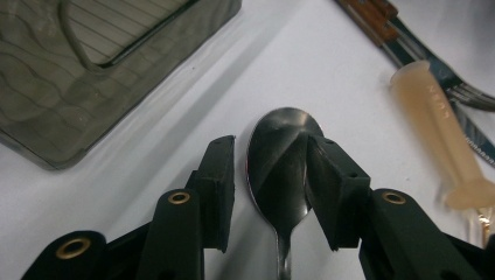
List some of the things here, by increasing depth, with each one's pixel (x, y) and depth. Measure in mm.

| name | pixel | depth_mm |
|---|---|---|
| clear gray plastic container | [70, 70] | 83 |
| metal spoon | [276, 163] | 116 |
| beige plastic tube | [427, 109] | 131 |
| metal fork | [458, 90] | 157 |

